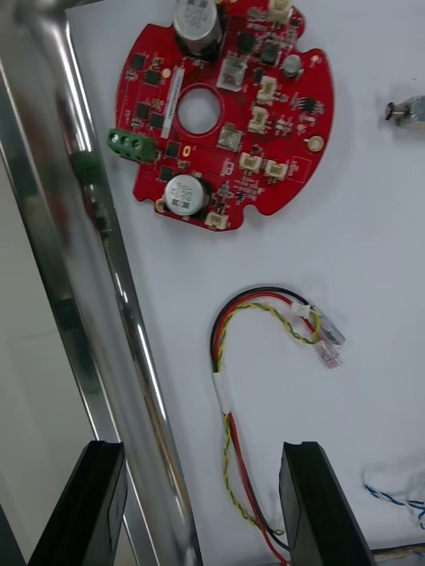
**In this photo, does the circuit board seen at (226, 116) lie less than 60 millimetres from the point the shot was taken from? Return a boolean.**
False

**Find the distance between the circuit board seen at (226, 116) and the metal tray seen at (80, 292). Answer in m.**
Measured in 3D, the distance from the circuit board seen at (226, 116) to the metal tray seen at (80, 292) is 0.093 metres.

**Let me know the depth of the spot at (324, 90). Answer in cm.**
The camera is separated from the spot at (324, 90) by 13.4 centimetres.

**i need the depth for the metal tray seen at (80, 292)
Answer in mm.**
The camera sees the metal tray seen at (80, 292) at a depth of 142 millimetres.

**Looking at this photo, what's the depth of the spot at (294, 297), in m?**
Measured from the camera, the spot at (294, 297) is 0.169 metres away.

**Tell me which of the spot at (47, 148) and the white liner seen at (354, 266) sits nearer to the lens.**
For the spot at (47, 148) versus the white liner seen at (354, 266), closer to the camera is the spot at (47, 148).

